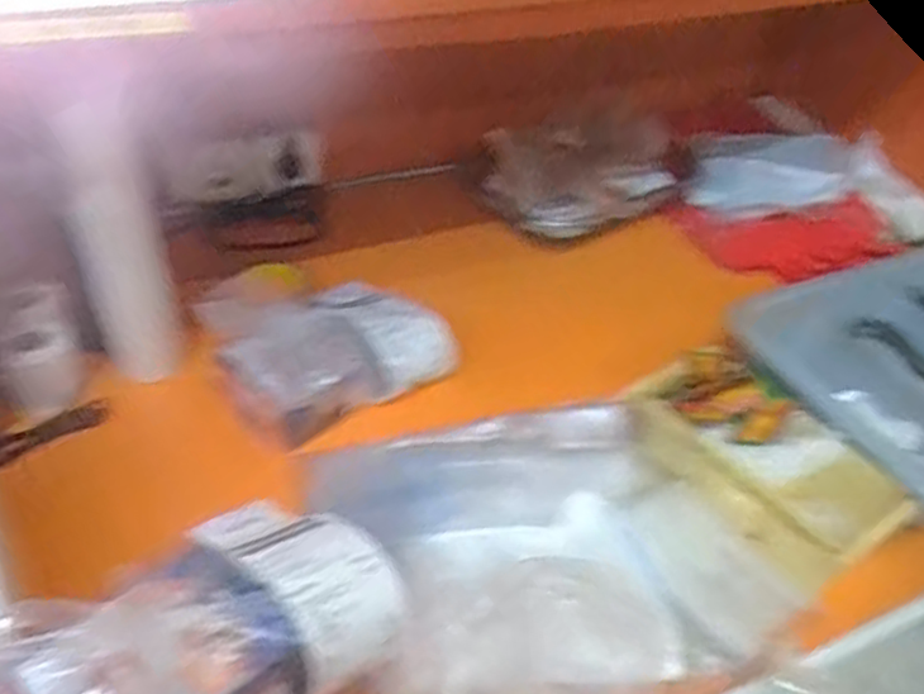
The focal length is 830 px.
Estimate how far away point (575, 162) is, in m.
0.956
